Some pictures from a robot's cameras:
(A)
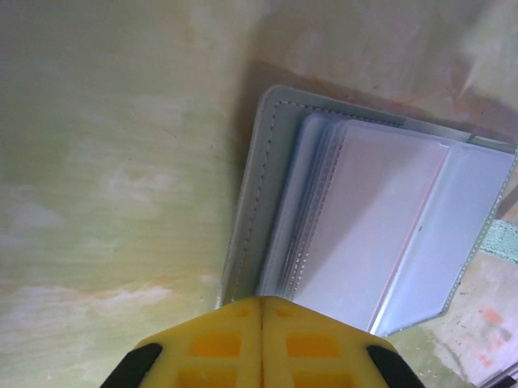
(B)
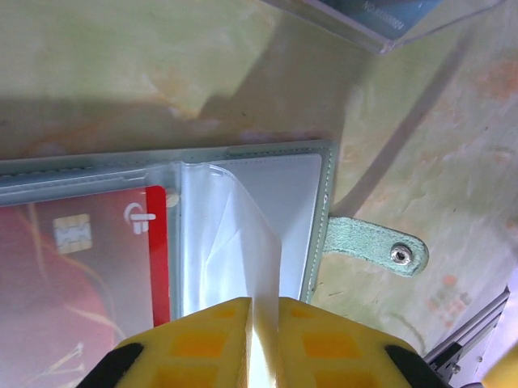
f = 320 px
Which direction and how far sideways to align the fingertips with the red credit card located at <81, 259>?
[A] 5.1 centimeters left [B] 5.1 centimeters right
A
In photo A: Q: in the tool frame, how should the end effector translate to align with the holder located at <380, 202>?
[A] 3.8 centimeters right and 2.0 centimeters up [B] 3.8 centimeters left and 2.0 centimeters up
A
